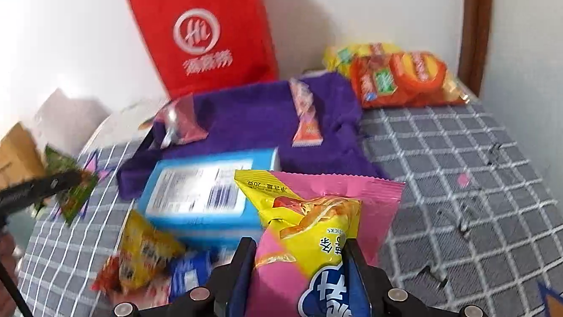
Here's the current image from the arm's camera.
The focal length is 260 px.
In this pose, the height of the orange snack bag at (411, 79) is 0.07m.
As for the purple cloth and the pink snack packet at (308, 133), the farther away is the purple cloth.
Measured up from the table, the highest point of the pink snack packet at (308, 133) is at 0.04m.
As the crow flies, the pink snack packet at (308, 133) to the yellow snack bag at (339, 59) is 0.19m.
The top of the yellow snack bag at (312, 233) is 0.14m above the table.
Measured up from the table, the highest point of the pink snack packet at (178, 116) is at 0.06m.
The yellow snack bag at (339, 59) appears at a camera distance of 0.44m.
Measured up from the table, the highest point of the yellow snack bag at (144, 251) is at 0.06m.
